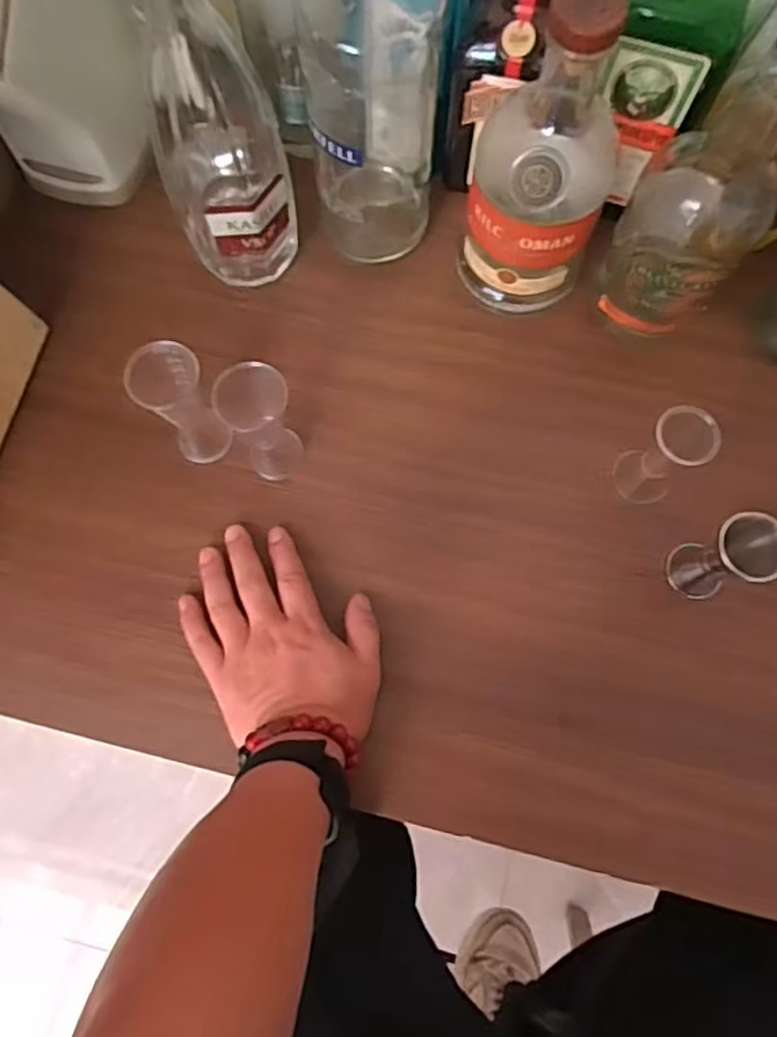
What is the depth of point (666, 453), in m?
0.45
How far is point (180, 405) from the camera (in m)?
0.45
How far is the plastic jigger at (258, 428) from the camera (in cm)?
46.4
